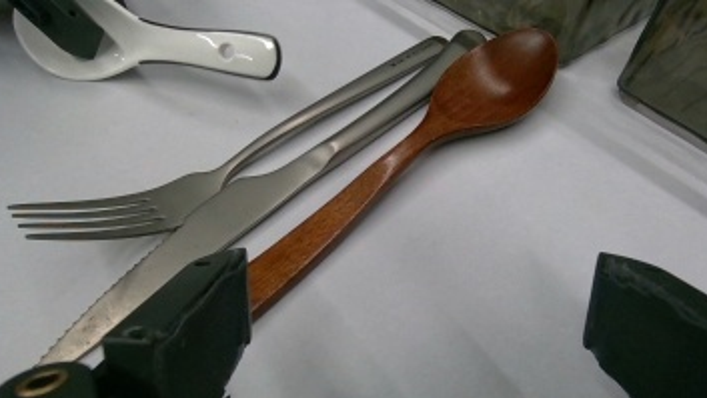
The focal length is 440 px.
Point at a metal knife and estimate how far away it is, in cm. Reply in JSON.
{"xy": [251, 195], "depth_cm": 15.8}
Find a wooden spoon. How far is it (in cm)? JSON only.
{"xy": [493, 85], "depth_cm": 17.5}
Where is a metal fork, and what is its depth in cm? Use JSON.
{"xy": [149, 213], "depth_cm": 15.3}
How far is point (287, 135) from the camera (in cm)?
17.9
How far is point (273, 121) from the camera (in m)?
0.187
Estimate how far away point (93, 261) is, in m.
0.147
